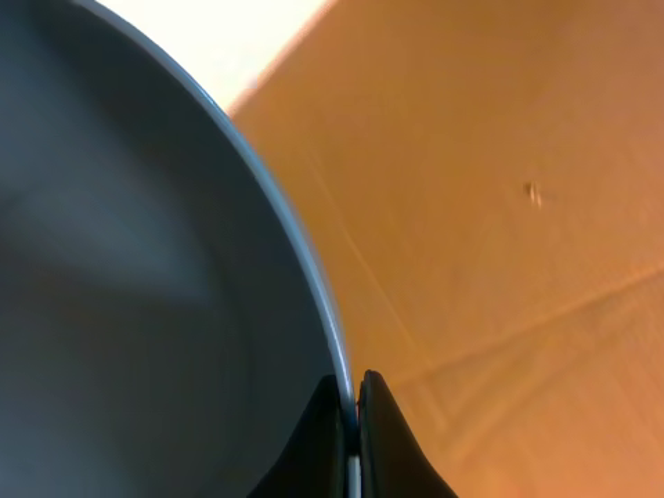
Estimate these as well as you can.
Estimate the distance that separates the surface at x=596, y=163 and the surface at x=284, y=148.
33.9 centimeters.
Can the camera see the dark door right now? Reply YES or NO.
NO.
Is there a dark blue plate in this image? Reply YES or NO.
YES.
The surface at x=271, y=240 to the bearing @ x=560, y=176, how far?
No bearing in view.
